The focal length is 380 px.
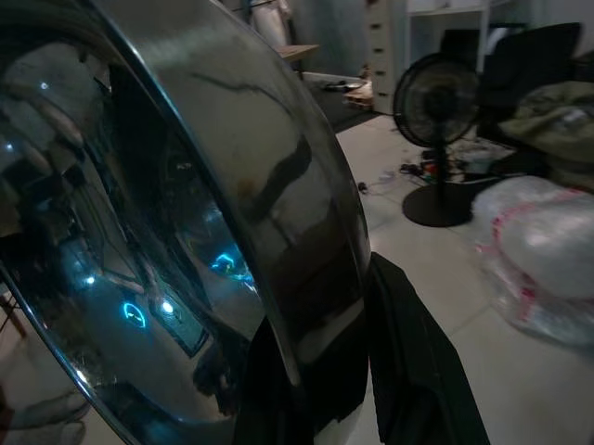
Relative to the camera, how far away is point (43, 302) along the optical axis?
0.19 m

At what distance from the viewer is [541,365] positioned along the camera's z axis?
898 mm

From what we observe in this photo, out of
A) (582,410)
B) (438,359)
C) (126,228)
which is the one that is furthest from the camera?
(582,410)

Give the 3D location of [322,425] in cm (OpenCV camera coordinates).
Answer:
(0.5, 3.9, 7.1)

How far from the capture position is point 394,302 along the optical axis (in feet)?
0.25

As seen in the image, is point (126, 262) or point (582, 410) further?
point (582, 410)

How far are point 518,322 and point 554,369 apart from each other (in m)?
0.13

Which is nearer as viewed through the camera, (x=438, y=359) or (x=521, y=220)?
(x=438, y=359)

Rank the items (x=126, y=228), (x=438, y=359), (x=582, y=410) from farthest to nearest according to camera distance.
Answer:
(x=582, y=410) > (x=126, y=228) > (x=438, y=359)

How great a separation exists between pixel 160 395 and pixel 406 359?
0.480ft

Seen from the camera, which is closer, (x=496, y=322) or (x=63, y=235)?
(x=63, y=235)

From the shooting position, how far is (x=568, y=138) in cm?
97.5

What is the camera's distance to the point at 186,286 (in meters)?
0.17

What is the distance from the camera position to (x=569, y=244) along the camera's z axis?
85.0 cm

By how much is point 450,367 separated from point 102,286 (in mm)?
173

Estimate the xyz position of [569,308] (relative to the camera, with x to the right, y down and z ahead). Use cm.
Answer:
(66.7, 21.5, 90.7)

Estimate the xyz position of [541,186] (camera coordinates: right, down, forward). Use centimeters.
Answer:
(69.4, -9.3, 105.0)

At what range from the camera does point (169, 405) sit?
16.9cm

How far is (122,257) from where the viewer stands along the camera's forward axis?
0.18 meters

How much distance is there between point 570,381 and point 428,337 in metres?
1.05

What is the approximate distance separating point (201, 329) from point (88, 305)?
0.220ft

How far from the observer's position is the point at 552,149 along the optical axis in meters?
1.02

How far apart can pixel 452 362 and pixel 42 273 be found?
0.20 meters
